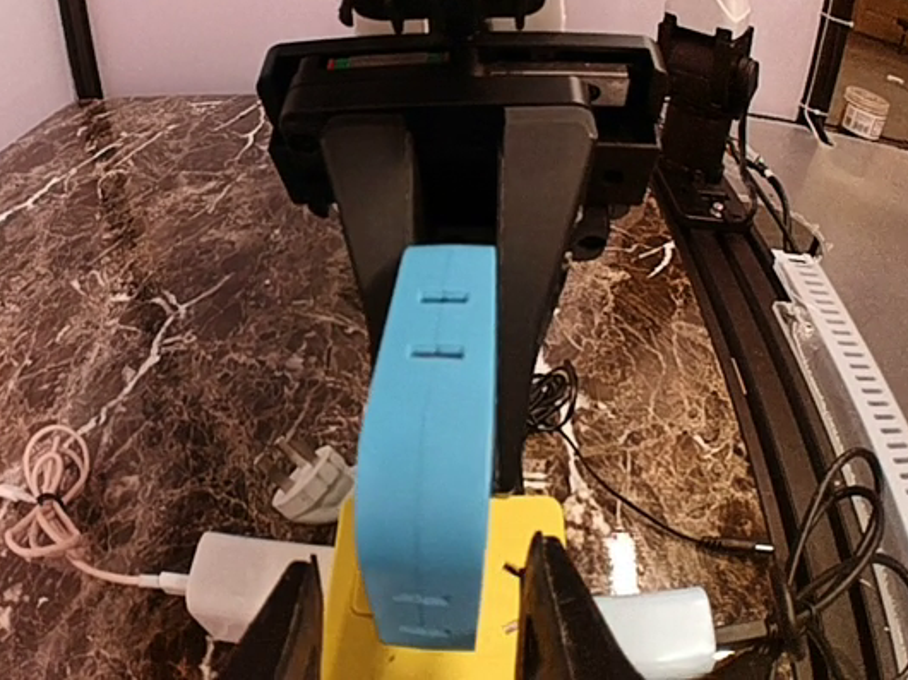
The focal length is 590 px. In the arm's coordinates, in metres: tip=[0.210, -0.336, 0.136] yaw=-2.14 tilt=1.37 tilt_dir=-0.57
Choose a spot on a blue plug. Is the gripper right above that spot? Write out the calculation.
Blue plug: at (430, 509)
Going straight down, the gripper lands at: (392, 583)
Error right in the picture ≈ 0.004 m
Error up in the picture ≈ -0.007 m (measured in the arm's xy plane; from this camera angle, the point appears above the landing spot)
Picture right, in the arm's axes = (cos(yaw), sin(yaw)) = (cos(-2.14), sin(-2.14)) = (-0.539, -0.842)
Picture up, in the arm's axes = (-sin(yaw), cos(yaw)) = (0.842, -0.539)
Move = error right * picture right + error up * picture up = 0.004 * (-0.539, -0.842) + (-0.007) * (0.842, -0.539) = (-0.008, 0.000) m
New position = tip + move = (0.210, -0.336) + (-0.008, 0.000) = (0.202, -0.336) m
Length of the move = sqrt((-0.008)^2 + 0.000^2) = 0.008 m
Lined up (within 0.02 m)? 0.008 < 0.02, so yes
